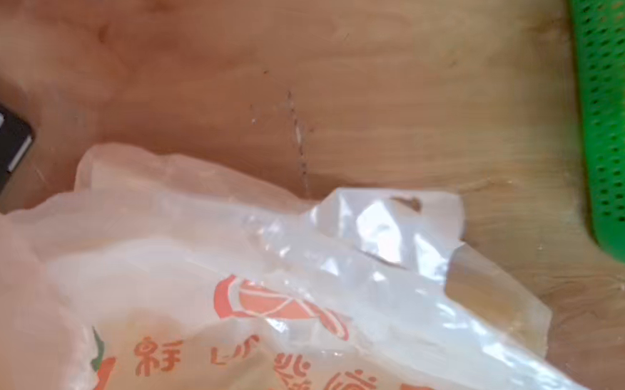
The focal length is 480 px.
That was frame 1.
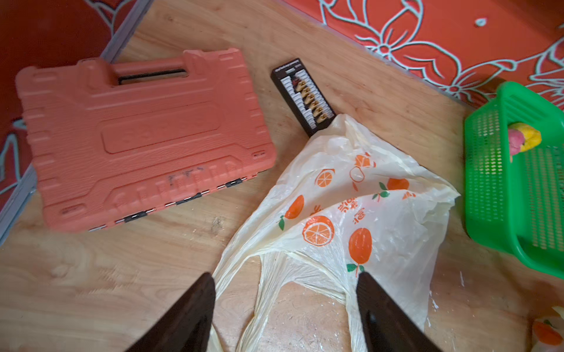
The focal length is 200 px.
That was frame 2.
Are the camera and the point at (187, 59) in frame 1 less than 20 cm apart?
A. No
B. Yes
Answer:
A. No
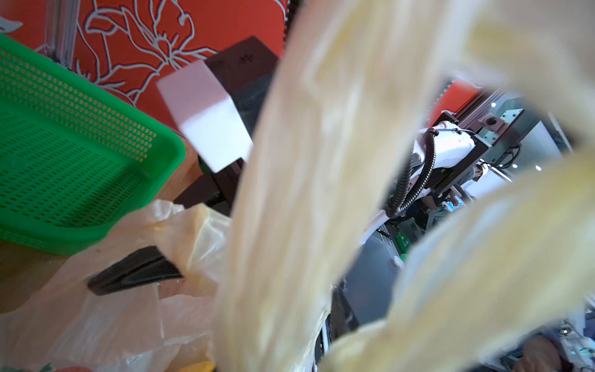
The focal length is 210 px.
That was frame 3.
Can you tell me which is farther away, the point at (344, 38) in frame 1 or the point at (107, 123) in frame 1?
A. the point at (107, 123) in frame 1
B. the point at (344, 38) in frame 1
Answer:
B. the point at (344, 38) in frame 1
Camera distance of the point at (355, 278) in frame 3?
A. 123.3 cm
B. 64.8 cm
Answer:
B. 64.8 cm
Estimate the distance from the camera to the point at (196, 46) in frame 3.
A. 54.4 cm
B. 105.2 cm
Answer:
A. 54.4 cm
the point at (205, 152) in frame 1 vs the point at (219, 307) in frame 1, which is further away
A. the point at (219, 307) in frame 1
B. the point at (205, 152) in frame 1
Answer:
B. the point at (205, 152) in frame 1
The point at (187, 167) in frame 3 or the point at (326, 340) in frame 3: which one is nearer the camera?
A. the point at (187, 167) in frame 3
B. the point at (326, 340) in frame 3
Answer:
B. the point at (326, 340) in frame 3
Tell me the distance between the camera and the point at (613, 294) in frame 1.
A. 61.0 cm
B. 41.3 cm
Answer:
B. 41.3 cm
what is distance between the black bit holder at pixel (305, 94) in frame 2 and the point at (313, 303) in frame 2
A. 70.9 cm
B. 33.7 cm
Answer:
B. 33.7 cm
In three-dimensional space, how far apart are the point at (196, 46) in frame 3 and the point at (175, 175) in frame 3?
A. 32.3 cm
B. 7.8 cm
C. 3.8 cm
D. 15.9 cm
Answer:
A. 32.3 cm
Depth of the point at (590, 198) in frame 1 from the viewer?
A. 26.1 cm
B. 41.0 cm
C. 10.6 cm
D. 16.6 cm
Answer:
B. 41.0 cm
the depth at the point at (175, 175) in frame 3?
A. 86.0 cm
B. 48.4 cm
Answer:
B. 48.4 cm
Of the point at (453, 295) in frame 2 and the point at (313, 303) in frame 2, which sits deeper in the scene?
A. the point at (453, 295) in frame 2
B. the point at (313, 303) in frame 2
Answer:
A. the point at (453, 295) in frame 2
